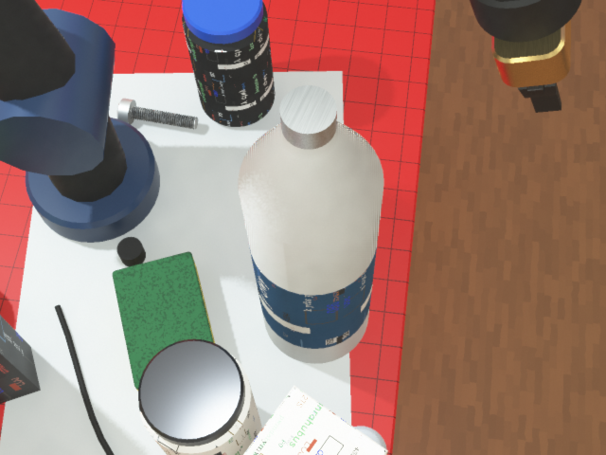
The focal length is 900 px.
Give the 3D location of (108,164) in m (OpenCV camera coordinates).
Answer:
(-0.158, -0.051, 0.734)

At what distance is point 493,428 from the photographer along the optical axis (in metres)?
1.304

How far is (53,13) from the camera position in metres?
0.654

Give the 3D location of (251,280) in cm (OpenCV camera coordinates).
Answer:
(-4.4, 4.5, 76.6)

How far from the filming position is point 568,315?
1.375m

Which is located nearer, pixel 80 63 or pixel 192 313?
pixel 80 63

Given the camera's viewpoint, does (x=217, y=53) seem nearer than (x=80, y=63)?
No

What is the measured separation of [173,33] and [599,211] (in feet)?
2.786

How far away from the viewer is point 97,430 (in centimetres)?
71.0

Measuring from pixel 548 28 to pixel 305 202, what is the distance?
188 mm

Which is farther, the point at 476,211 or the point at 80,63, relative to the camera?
the point at 476,211

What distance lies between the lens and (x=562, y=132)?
1.515 metres

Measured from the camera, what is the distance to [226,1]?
0.719 meters

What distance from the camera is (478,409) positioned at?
4.319 feet

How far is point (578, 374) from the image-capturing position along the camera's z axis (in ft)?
4.379

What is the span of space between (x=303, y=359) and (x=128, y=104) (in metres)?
0.284

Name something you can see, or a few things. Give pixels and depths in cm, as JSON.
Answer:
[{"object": "sponge", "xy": [160, 307], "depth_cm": 72.3}, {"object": "jar", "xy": [198, 401], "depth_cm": 57.8}, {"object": "cap", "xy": [131, 251], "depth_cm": 76.2}, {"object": "bottle", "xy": [312, 227], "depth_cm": 51.5}]

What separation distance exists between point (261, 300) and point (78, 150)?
17.3cm
